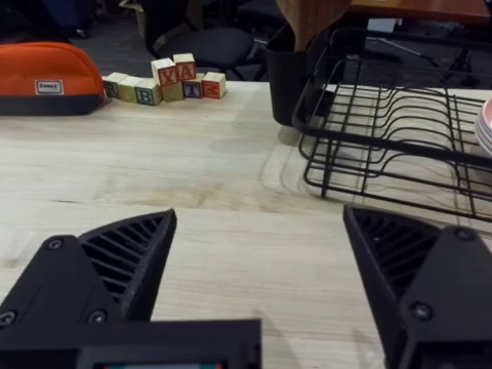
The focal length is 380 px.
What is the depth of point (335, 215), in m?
0.400
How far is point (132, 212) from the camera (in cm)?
40.2
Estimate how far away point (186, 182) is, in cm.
44.0
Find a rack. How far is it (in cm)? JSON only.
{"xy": [385, 129], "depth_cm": 52.1}
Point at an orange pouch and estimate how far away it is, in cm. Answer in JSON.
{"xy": [35, 78], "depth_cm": 53.0}
